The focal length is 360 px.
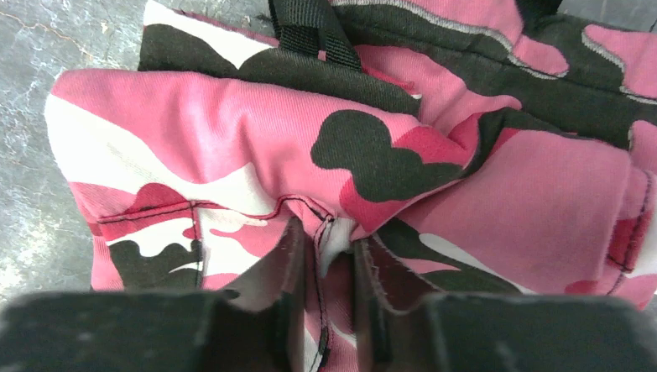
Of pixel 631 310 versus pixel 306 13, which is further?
pixel 306 13

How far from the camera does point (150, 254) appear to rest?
0.133m

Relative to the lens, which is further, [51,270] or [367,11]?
[51,270]

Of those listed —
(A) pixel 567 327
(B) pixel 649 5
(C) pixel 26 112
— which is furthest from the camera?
(C) pixel 26 112

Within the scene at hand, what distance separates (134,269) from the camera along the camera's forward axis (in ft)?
0.444

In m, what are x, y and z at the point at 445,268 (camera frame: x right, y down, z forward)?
(0.038, 0.026, 0.115)

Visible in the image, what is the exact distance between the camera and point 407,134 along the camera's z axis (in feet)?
0.352

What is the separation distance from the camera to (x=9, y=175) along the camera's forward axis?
0.163 m

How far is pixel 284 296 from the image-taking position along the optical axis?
0.071 meters

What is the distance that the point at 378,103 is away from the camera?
115 mm

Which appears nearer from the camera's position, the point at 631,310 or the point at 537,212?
the point at 631,310

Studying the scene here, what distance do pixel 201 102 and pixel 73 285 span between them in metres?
0.130

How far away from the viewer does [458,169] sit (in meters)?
0.107

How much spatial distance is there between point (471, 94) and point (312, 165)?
0.205ft

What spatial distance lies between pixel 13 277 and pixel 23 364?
19.6 cm

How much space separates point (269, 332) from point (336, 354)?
0.086 metres

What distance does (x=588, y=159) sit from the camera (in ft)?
0.343

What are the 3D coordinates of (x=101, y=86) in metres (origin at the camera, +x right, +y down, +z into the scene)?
(-0.070, -0.031, 0.112)

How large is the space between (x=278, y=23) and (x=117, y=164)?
68 millimetres

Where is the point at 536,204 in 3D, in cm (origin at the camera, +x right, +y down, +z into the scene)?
(6.3, 0.6, 10.7)

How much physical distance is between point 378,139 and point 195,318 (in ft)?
0.273

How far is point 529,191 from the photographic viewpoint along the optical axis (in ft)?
0.354

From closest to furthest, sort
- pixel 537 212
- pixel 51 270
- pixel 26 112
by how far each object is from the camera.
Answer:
pixel 537 212, pixel 26 112, pixel 51 270
